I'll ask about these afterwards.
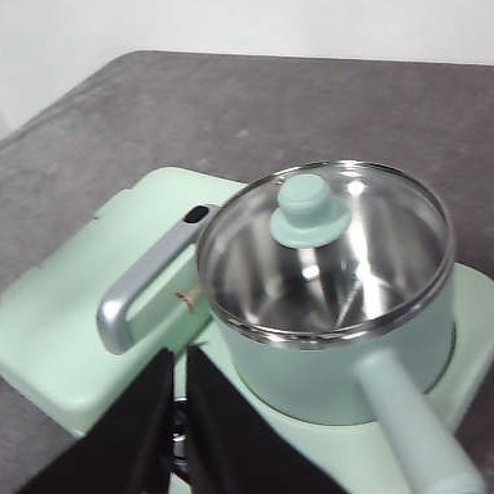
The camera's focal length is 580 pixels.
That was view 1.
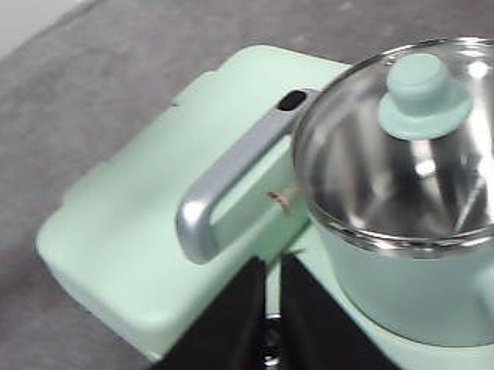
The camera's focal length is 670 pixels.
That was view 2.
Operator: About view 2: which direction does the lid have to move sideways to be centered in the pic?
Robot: left
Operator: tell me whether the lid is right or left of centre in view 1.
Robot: right
